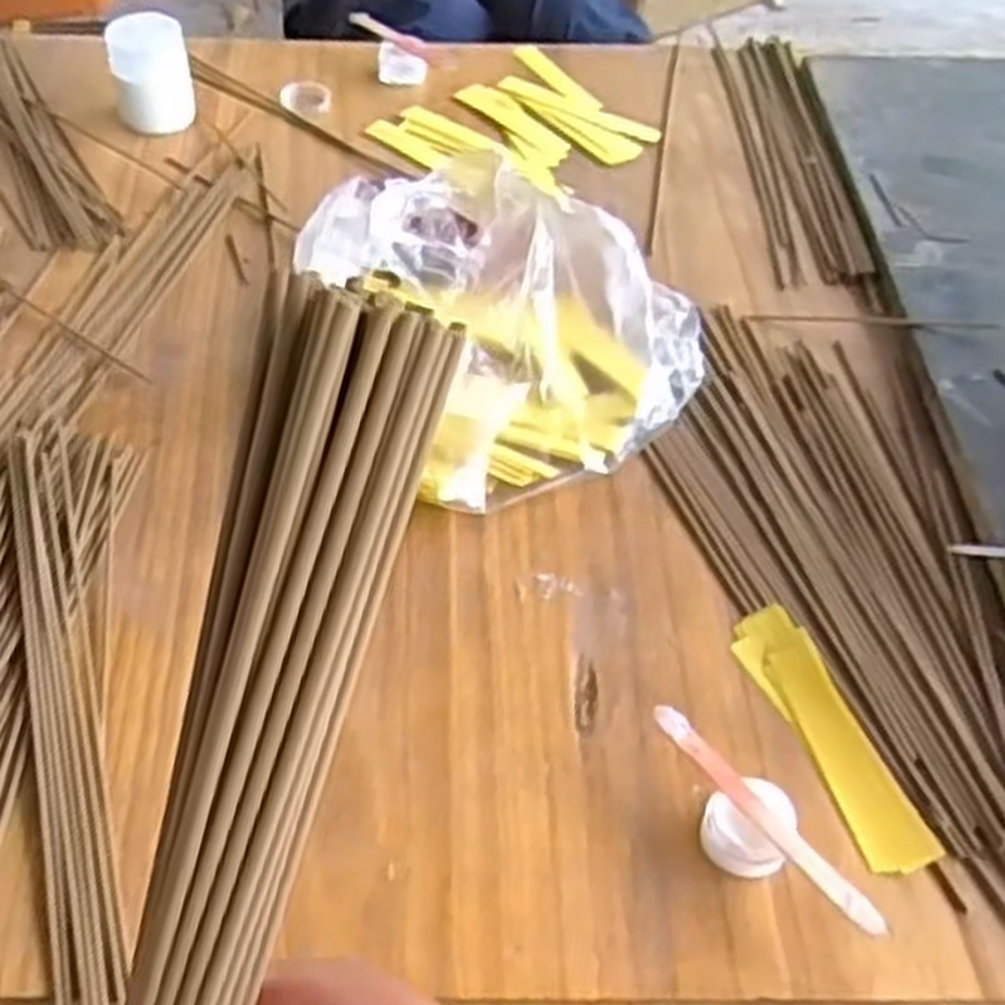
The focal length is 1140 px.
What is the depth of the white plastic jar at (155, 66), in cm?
83.7
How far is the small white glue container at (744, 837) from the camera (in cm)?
48.1
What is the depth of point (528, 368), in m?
0.59
